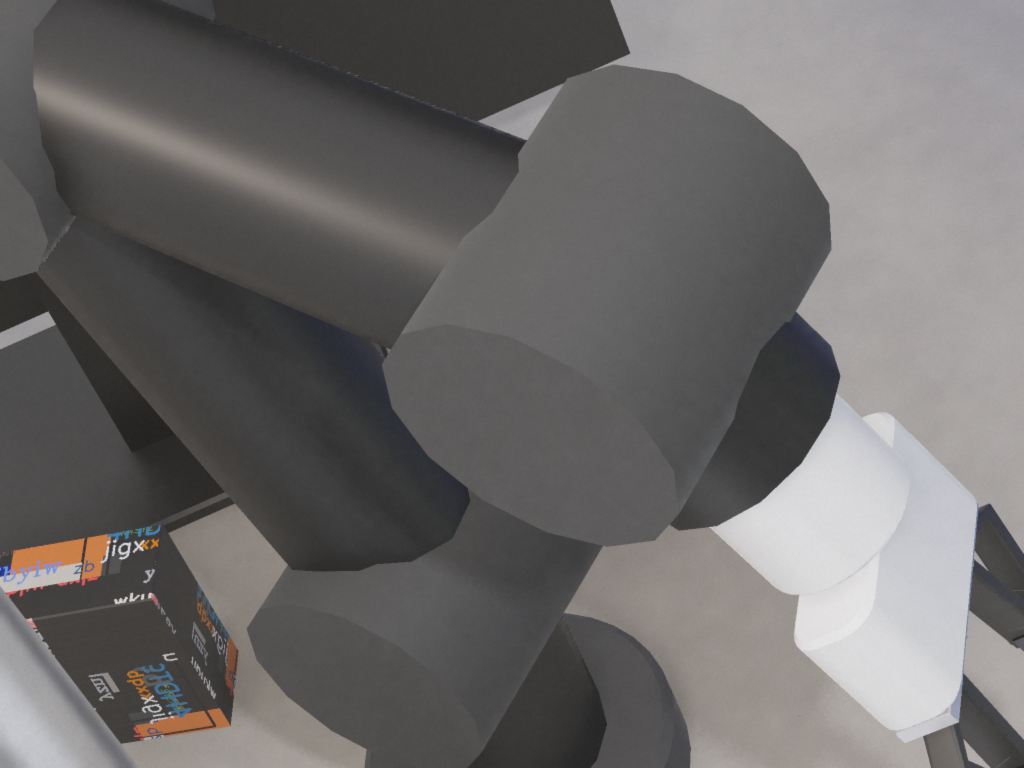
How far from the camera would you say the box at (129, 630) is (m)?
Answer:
1.51 m
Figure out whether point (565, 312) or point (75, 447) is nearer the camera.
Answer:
point (565, 312)
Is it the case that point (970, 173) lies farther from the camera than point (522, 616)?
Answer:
yep
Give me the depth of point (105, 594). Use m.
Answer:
1.51 m
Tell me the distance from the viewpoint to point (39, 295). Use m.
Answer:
1.61 m
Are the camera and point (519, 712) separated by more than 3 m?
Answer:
nope
